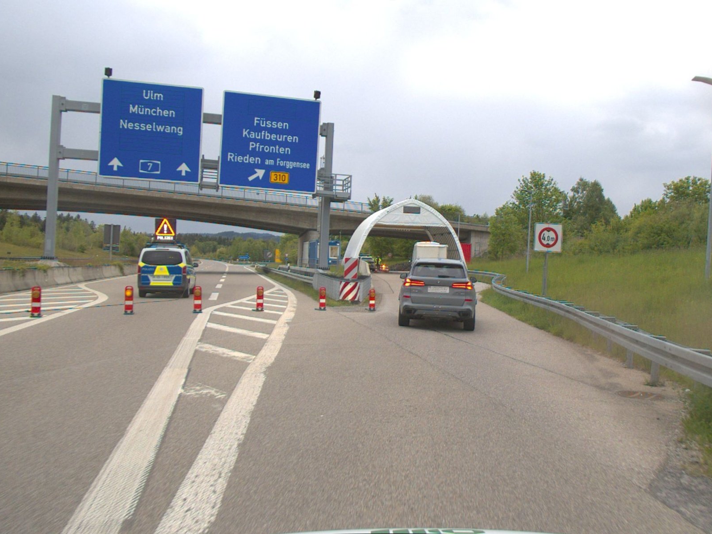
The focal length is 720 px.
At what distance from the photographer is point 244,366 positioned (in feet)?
34.7

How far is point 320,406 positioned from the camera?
7.76 metres

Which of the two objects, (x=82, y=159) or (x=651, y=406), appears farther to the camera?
(x=82, y=159)

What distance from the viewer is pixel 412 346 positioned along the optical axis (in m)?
13.6

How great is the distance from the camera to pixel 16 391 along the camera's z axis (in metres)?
8.30

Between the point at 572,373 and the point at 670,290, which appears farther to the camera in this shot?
the point at 670,290

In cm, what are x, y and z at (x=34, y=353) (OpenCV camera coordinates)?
(-505, 130, 1157)

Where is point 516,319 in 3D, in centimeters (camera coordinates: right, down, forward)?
(509, 158, 2253)

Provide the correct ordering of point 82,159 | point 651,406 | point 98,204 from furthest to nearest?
point 98,204 > point 82,159 > point 651,406

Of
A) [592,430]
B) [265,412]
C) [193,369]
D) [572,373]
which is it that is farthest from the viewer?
[572,373]

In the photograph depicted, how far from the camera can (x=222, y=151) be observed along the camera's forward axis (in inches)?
1570

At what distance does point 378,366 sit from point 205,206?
68730 mm

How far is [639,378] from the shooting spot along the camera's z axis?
1098 cm

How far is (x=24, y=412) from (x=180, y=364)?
11.5 feet

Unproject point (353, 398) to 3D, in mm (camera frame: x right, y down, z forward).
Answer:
(-22, 1425, 8218)

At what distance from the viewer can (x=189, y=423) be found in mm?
6868

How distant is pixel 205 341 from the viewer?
13.6 metres

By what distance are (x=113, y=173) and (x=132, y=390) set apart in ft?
107

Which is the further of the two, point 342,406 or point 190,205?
point 190,205

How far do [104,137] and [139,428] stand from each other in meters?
35.1

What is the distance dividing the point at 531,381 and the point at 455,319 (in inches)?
296

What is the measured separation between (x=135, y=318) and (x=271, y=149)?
2237 centimetres

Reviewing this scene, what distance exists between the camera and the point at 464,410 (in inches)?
299
